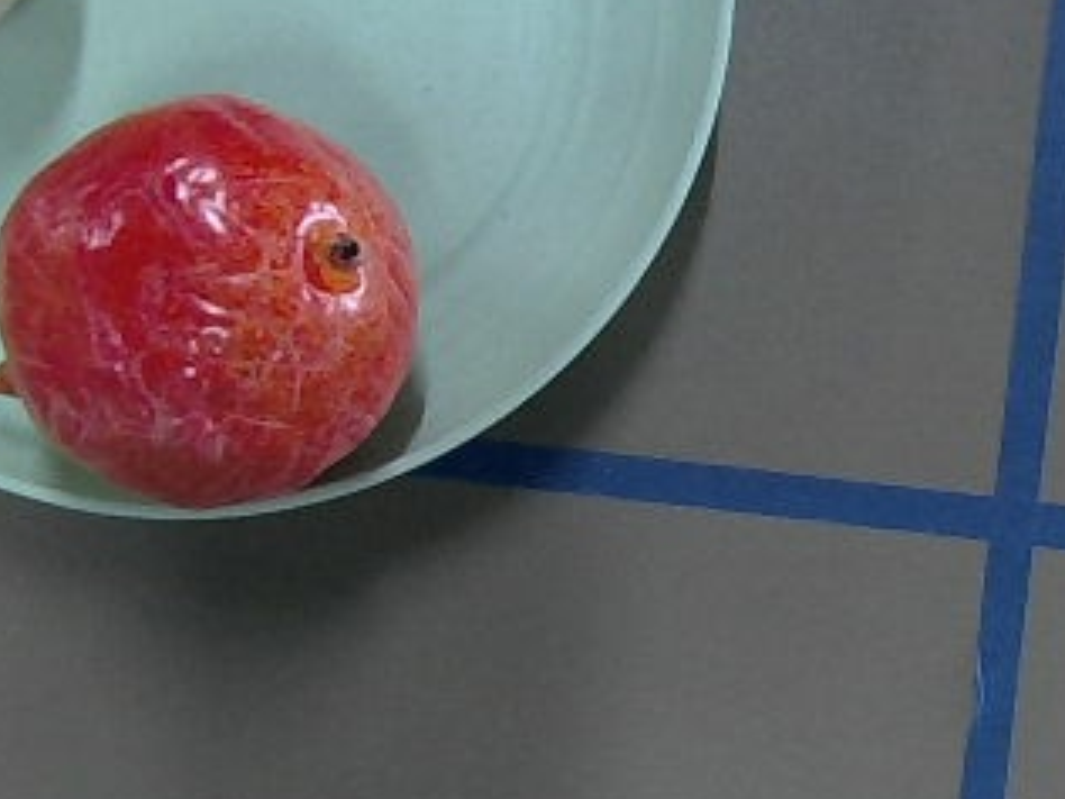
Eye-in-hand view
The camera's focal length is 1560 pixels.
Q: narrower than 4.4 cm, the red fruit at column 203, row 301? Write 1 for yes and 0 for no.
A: 0
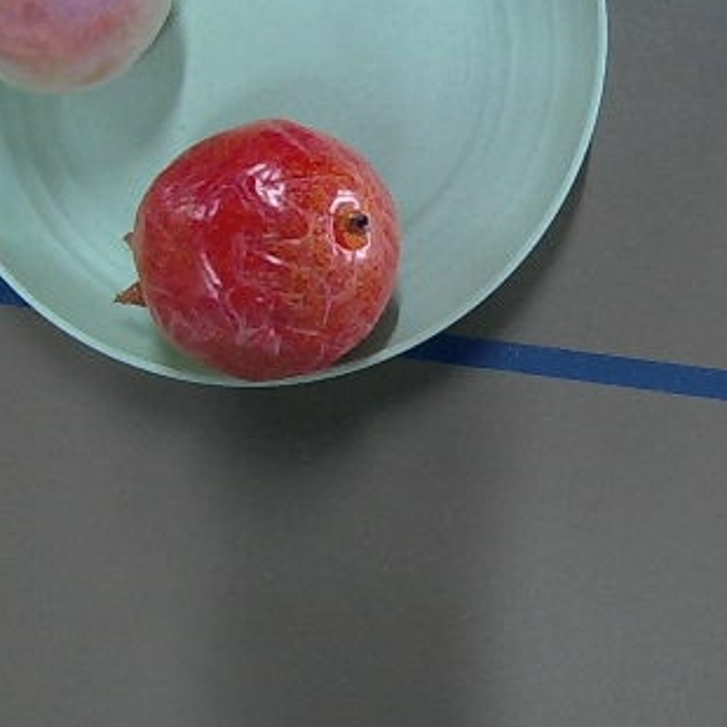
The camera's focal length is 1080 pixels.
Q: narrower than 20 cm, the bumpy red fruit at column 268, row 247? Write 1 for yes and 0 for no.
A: 1
